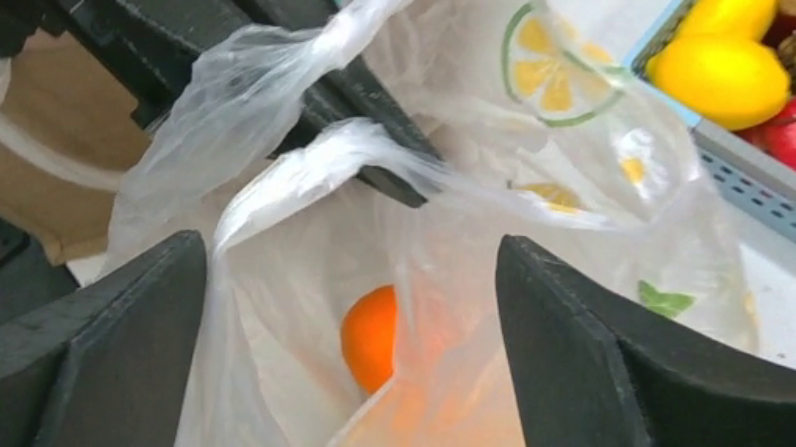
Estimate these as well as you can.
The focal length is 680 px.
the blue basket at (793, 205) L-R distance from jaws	29.1 centimetres right.
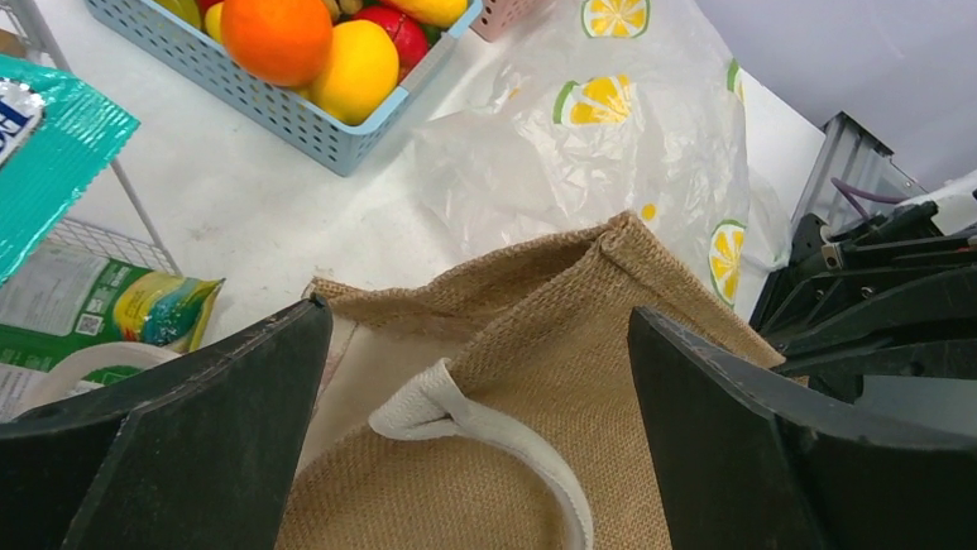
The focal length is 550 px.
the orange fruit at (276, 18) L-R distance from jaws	14.1 centimetres left.
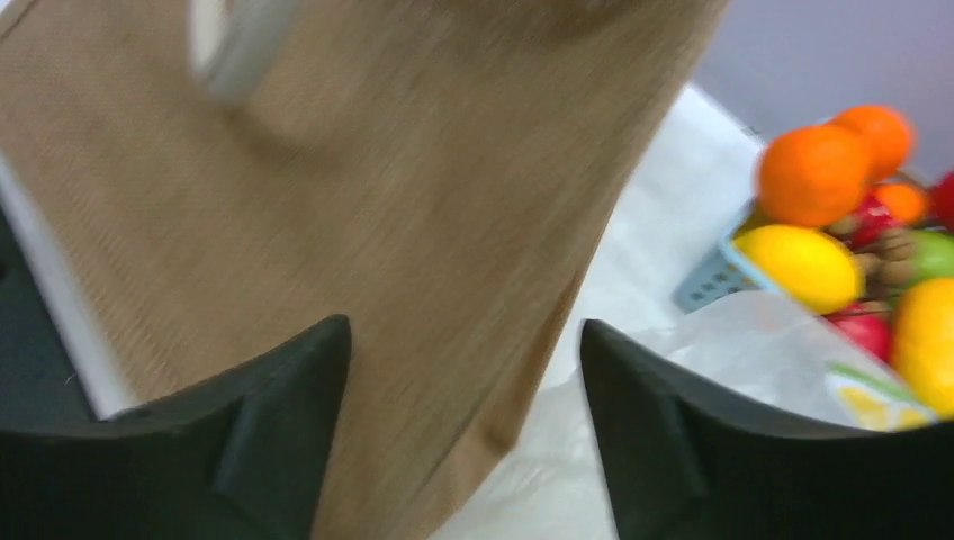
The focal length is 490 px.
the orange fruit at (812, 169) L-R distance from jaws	24.4 centimetres right.
